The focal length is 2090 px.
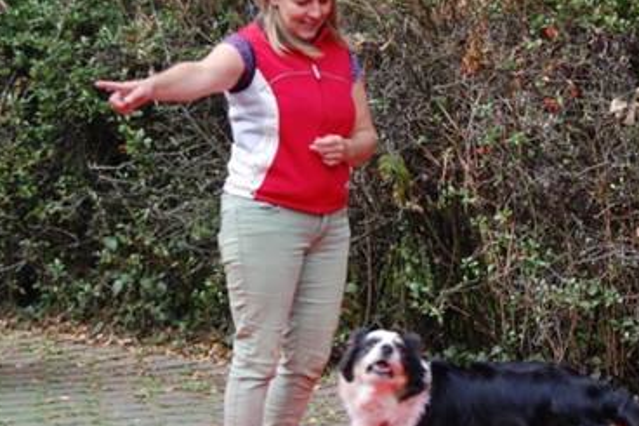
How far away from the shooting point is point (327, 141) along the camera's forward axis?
765 centimetres

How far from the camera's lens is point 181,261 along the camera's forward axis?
12350 millimetres

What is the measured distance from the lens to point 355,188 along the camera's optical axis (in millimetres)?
11138

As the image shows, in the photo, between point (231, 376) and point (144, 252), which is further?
point (144, 252)

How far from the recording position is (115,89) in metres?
7.40

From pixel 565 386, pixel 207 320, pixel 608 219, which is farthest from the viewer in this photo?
pixel 207 320

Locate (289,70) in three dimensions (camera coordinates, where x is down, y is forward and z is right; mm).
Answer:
(-520, 7668, -111)

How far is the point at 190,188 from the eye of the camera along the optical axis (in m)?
12.3

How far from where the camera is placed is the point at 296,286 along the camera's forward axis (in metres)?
7.85

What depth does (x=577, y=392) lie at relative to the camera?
23.2ft

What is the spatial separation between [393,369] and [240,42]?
1.41 m

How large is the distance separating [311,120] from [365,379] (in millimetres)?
1110

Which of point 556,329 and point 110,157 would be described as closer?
point 556,329

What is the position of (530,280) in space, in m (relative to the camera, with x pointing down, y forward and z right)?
(0.33, 10.20, 1.03)

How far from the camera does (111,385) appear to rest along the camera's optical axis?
11.3m

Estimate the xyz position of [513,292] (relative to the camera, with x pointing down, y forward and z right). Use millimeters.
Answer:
(394, 10287, 954)

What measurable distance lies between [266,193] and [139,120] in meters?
4.90

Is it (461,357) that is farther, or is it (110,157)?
(110,157)

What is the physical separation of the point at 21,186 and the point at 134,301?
104 cm

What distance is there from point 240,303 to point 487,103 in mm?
2913

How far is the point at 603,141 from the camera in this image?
995 centimetres

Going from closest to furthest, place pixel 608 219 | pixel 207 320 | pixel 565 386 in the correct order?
pixel 565 386 → pixel 608 219 → pixel 207 320

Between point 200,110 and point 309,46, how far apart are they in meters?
4.54
